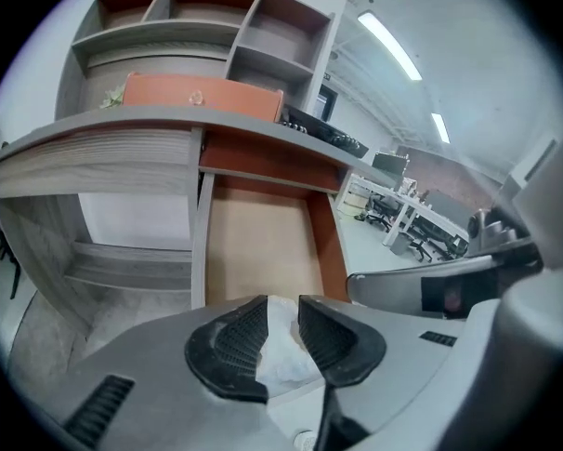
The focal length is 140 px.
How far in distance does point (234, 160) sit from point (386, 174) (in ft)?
7.96

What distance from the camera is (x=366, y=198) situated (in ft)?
8.14

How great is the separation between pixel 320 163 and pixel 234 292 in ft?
0.72

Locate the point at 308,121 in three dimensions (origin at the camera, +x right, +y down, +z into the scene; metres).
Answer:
(0.042, -0.159, 0.181)

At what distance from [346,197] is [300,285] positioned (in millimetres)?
2754

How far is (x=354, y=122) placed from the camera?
2.89 m

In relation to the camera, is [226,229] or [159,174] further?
[226,229]

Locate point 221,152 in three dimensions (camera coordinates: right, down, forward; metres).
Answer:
(-0.068, -0.083, 0.139)

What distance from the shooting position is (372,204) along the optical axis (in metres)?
2.68

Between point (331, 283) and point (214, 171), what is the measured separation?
224 millimetres

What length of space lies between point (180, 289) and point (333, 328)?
53.9 centimetres

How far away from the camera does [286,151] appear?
0.566 feet

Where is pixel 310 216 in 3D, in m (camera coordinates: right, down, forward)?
(0.056, -0.018, 0.260)

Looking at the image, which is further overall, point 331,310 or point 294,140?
point 294,140

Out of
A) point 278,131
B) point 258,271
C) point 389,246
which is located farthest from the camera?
point 389,246

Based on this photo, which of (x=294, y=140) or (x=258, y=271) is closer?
(x=294, y=140)

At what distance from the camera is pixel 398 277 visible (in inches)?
2.74

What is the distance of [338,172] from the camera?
0.709 ft

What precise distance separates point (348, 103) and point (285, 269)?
14.015ft

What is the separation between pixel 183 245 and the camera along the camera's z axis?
45.1 centimetres

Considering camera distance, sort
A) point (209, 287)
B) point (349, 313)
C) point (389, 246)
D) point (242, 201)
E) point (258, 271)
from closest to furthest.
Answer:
point (349, 313), point (209, 287), point (258, 271), point (242, 201), point (389, 246)

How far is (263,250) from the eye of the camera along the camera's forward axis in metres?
0.20

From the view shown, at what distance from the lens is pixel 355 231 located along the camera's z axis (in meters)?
2.05
